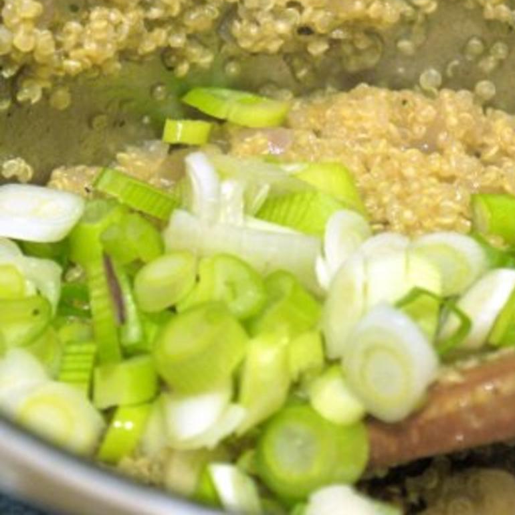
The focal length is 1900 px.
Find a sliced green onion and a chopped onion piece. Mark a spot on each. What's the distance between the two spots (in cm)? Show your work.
Sliced green onion: at (245, 246), depth ≈ 24.2 cm
Chopped onion piece: at (388, 363), depth ≈ 21.9 cm
Difference in the image plane ≈ 2.1 cm
Depth difference = 24.2 − 21.9 = 2.3 cm
Total distance = √(difference in the image plane² + depth difference²) = √(2.1² + 2.3²) = 3.1 cm
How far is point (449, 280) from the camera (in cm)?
23.7
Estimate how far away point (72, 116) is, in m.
0.266
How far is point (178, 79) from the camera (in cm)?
27.2
